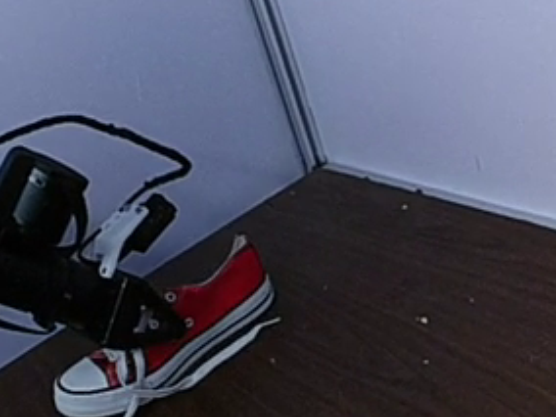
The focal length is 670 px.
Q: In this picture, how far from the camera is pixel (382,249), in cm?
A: approx. 70.8 cm
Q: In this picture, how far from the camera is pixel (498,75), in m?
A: approx. 0.639 m
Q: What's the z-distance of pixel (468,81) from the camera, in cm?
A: approx. 67.8 cm
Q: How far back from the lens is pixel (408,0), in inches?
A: approx. 27.2 in
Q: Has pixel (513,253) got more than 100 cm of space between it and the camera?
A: nope
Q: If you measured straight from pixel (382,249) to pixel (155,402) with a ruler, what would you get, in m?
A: approx. 0.288 m
